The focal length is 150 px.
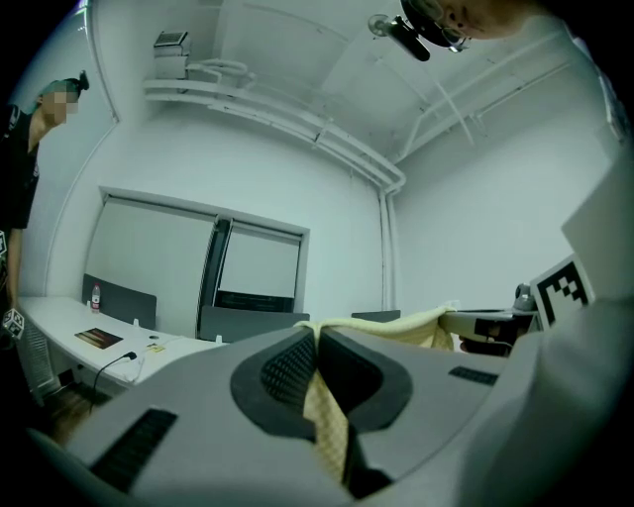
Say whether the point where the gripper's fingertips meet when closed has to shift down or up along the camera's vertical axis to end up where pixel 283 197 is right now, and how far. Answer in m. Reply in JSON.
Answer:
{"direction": "up", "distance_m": 0.562}

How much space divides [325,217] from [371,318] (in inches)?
44.79

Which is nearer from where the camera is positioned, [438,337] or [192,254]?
[438,337]

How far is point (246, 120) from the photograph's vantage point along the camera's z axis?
1.33m

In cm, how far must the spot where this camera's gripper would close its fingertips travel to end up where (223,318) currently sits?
105.9

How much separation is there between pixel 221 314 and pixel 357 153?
2203 millimetres

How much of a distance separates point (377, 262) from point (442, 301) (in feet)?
2.83

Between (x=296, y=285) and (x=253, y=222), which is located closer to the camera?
(x=253, y=222)

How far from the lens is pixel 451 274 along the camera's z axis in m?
1.28

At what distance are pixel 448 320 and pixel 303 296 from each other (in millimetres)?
1174

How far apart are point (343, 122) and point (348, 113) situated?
0.15 metres

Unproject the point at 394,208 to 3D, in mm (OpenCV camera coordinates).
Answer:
(1215, -662, 2103)

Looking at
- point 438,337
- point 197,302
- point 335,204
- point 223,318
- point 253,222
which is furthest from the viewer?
point 335,204

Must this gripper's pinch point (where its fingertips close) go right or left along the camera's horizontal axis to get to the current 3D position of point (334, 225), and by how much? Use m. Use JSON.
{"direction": "right", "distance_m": 0.187}

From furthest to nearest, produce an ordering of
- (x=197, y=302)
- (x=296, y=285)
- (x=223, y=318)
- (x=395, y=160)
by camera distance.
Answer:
(x=395, y=160) > (x=296, y=285) > (x=197, y=302) > (x=223, y=318)

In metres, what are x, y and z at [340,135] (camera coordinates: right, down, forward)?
(0.255, -1.215, 1.321)

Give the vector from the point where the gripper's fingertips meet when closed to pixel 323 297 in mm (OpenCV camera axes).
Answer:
(61, 365, 1204)

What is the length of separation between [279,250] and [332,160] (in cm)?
136.4

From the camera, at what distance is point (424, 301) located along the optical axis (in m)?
1.47

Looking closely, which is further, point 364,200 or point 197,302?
point 364,200

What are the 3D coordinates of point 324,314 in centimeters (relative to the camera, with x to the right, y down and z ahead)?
(7.7, 56.8, 128.1)

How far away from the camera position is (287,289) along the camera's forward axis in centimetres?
136.8

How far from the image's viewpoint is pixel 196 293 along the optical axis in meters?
0.96

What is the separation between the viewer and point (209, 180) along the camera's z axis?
1.05 metres

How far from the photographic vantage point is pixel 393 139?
1.85 meters

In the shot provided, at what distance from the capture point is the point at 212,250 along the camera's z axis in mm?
1153

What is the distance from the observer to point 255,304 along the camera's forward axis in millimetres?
1237
